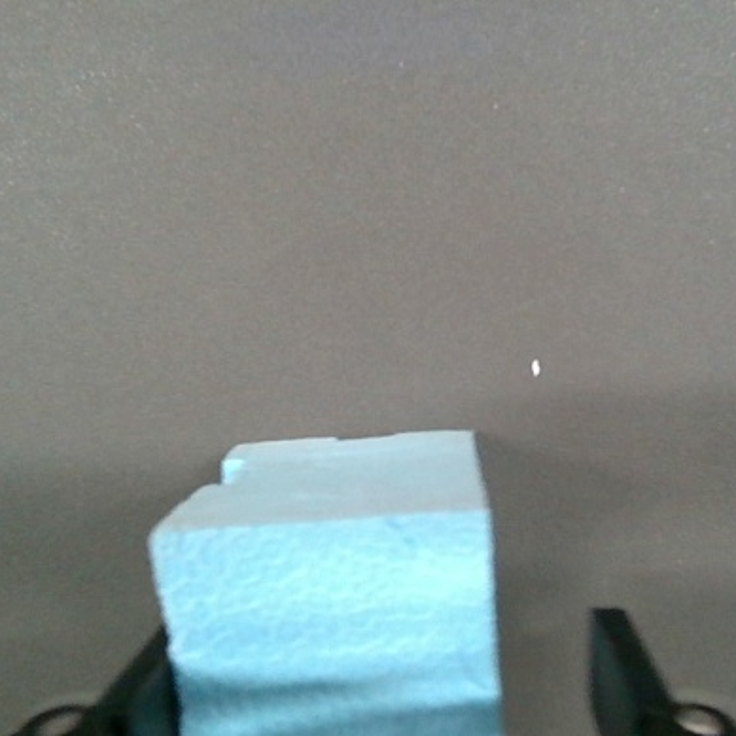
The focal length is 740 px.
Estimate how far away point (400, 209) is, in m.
0.179
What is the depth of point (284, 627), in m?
0.126
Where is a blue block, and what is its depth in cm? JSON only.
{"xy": [326, 578], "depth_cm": 12.4}
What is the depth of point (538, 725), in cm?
20.3
